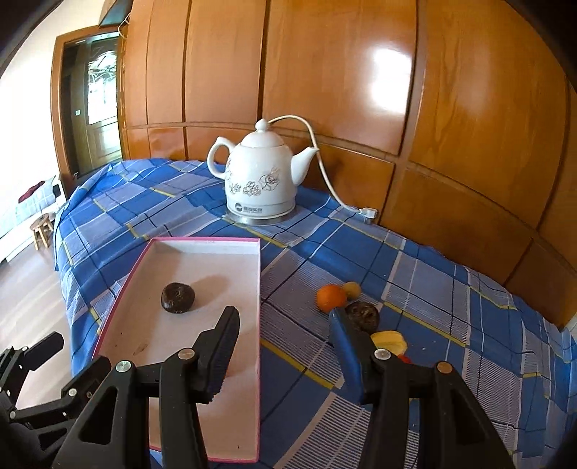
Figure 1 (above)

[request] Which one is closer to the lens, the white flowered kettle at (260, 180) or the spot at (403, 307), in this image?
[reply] The spot at (403, 307)
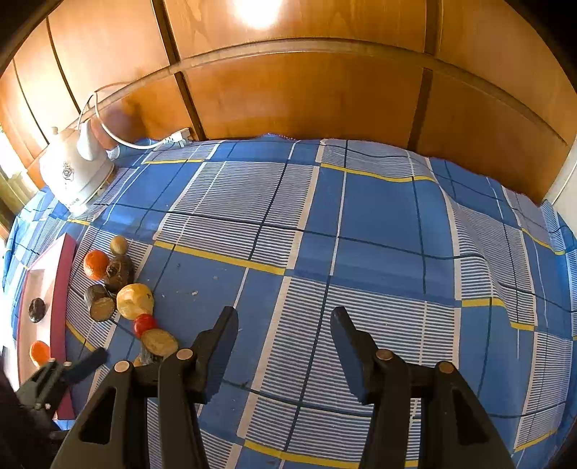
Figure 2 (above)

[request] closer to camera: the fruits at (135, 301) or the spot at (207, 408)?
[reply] The spot at (207, 408)
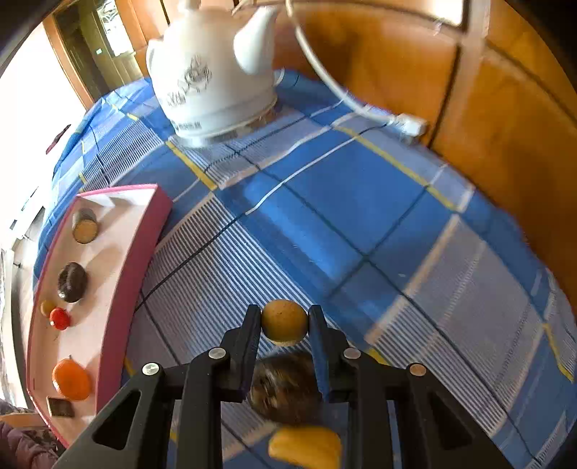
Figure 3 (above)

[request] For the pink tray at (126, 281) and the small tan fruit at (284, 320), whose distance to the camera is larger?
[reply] The pink tray
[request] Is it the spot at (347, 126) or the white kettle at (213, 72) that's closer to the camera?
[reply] The white kettle at (213, 72)
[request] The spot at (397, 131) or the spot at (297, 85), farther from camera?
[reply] The spot at (297, 85)
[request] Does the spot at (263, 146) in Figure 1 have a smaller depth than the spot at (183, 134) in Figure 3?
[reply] No
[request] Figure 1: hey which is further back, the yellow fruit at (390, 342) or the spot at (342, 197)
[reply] The spot at (342, 197)
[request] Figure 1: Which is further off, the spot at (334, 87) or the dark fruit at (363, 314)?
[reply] The spot at (334, 87)
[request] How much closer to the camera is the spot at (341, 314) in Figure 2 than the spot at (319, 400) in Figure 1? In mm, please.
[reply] 87 mm
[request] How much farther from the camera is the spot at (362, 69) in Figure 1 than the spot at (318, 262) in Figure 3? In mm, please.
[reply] 165 mm
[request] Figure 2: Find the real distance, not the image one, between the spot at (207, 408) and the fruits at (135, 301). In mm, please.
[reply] 115 mm
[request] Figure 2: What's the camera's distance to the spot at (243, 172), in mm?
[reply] 280 mm
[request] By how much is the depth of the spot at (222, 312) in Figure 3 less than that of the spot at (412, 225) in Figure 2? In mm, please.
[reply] 63 mm
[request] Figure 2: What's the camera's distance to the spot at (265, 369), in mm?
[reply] 158 mm
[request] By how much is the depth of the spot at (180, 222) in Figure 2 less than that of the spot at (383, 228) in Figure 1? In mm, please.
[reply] 225 mm
